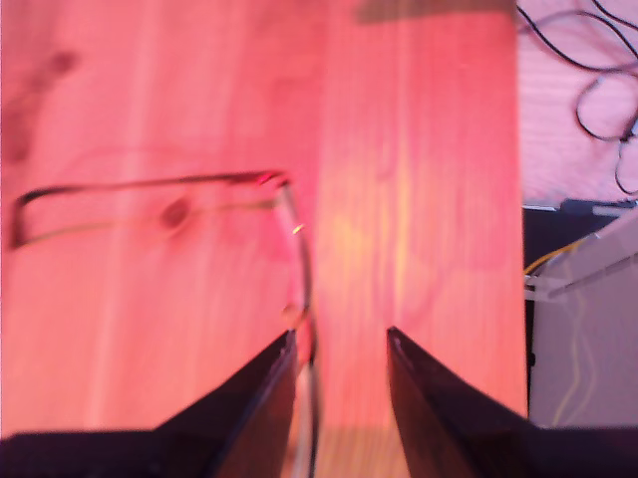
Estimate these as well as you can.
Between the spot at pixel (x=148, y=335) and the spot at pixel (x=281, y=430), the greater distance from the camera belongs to the spot at pixel (x=148, y=335).
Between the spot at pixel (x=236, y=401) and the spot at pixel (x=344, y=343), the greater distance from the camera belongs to the spot at pixel (x=344, y=343).
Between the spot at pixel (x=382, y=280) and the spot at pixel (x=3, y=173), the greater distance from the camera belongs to the spot at pixel (x=3, y=173).
